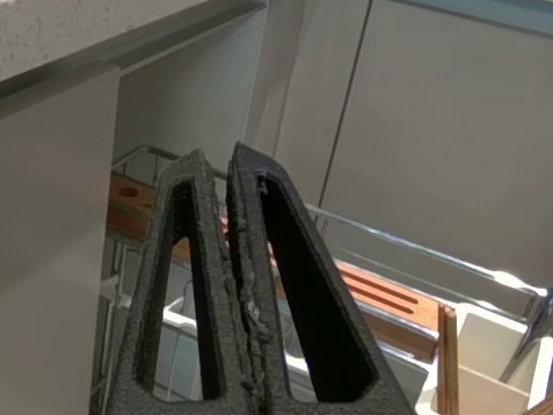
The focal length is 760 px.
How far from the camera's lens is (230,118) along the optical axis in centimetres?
79.9

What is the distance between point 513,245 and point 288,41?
314 millimetres

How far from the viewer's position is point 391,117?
0.81 meters

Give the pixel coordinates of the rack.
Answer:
[456,320]

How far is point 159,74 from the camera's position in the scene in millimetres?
789

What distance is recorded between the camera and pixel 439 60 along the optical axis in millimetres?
768

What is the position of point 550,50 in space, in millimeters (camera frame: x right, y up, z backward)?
(244, 144, -732)

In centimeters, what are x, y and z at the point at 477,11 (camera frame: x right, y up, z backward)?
(18.2, 18.4, -73.7)

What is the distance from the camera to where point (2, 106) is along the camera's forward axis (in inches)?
15.18

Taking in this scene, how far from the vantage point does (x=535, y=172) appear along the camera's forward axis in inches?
30.88

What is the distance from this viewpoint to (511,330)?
0.67 metres

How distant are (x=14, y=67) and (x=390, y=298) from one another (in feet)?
1.38

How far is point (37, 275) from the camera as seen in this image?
18.69 inches

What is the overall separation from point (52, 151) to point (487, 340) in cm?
40.6
